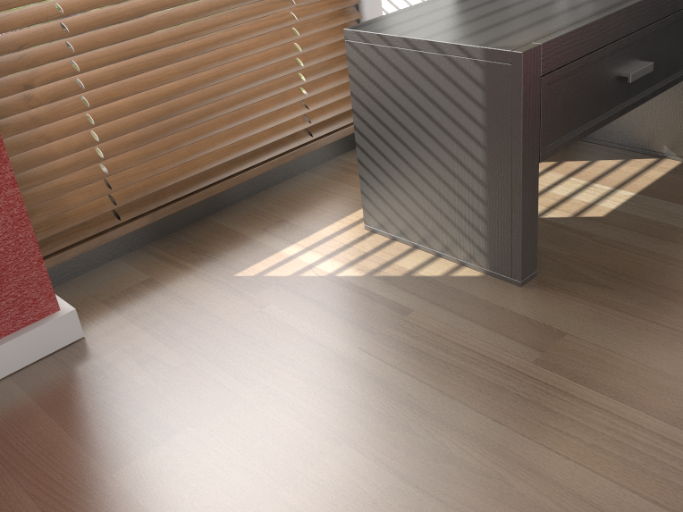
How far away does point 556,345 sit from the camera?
1.27m

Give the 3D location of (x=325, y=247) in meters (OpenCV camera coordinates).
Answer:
(-0.03, -0.02, 1.65)

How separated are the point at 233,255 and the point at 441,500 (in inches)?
31.7

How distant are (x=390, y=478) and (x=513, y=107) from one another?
62cm

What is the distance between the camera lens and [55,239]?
61.7 inches

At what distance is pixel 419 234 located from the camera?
62.0 inches

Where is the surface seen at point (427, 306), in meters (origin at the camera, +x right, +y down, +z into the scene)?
(0.15, 0.09, 1.41)

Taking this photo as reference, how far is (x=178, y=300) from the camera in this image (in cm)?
152

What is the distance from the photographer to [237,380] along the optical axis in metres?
1.28

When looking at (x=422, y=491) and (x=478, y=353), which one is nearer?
(x=422, y=491)

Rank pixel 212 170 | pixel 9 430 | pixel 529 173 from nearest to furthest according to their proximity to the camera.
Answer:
pixel 9 430
pixel 529 173
pixel 212 170

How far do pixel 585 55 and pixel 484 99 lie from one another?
197 mm

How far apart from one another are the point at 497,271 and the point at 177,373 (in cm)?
60

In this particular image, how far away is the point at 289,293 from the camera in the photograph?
1500mm

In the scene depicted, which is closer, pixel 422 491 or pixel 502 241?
pixel 422 491

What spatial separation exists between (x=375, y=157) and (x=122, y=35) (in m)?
0.55

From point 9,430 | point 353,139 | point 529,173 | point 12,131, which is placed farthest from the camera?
point 353,139

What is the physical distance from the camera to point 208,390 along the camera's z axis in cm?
127

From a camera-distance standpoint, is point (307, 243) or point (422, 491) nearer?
point (422, 491)

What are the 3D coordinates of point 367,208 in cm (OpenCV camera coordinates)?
(5, -10, 166)

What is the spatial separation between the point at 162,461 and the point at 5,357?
1.33 feet

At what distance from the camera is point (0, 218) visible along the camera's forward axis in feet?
4.24

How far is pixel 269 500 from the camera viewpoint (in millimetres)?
1040
